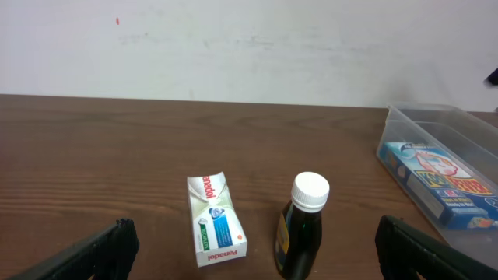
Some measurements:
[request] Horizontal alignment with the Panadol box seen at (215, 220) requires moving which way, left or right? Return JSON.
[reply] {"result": "left"}
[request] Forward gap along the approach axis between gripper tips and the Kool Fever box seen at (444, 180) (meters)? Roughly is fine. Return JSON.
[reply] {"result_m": 0.19}
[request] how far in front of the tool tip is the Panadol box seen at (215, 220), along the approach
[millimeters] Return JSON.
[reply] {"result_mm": 132}
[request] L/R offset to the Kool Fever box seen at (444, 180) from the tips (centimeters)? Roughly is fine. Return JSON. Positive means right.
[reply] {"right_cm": 24}
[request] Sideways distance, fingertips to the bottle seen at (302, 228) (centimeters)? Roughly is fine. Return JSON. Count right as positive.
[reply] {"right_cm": 4}
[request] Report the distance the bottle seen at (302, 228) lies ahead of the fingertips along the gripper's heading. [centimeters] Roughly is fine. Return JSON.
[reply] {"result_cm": 9}
